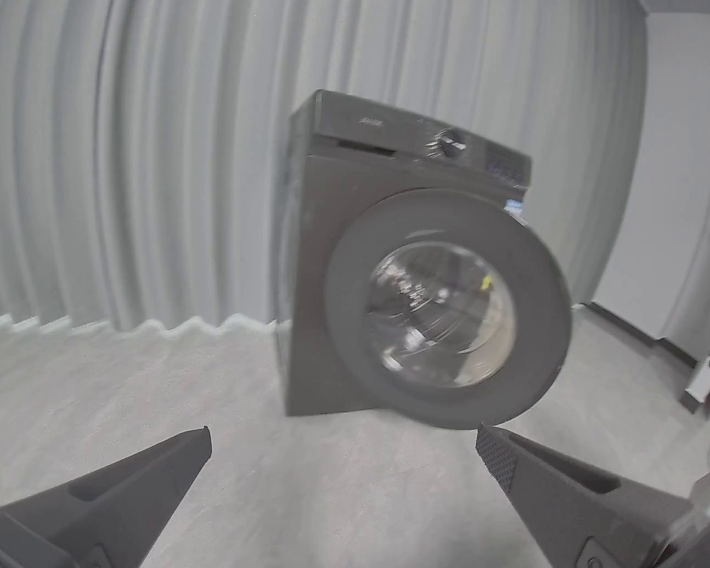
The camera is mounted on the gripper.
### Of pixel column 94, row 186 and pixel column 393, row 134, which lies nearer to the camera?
pixel column 393, row 134

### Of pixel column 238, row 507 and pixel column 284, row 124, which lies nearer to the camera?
pixel column 238, row 507

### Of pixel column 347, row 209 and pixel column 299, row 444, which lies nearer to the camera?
pixel column 347, row 209

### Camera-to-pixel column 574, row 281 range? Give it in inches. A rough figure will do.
77

